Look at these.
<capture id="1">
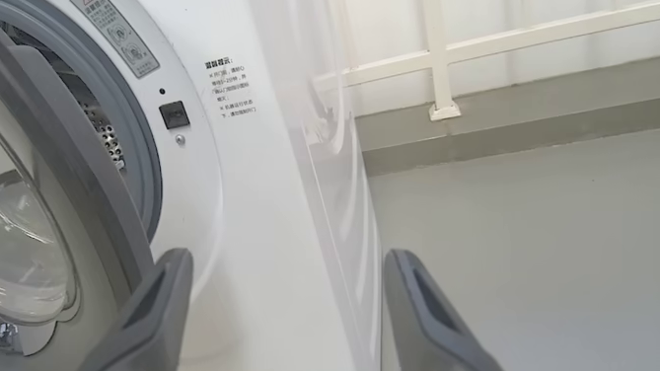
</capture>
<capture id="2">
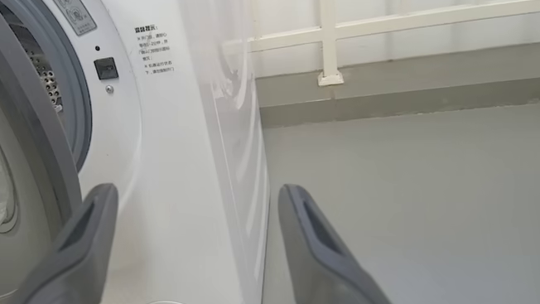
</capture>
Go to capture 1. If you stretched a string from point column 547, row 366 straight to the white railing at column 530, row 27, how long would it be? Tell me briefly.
Approximately 71.4 cm.
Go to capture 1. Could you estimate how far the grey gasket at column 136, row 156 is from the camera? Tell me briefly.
40.2 cm or so.
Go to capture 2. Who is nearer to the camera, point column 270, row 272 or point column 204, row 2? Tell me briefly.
Point column 204, row 2.
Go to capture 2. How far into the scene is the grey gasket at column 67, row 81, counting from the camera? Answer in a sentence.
That's 37.7 cm.
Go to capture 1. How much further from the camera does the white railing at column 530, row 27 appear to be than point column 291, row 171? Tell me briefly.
65.5 cm.
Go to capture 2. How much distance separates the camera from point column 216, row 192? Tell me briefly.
Estimated at 41.8 cm.
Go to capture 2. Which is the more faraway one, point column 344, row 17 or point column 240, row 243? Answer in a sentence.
Point column 344, row 17 is deeper.
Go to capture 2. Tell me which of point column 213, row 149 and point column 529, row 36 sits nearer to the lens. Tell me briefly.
point column 213, row 149
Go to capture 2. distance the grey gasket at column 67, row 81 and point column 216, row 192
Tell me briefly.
Roughly 19.3 cm in a straight line.
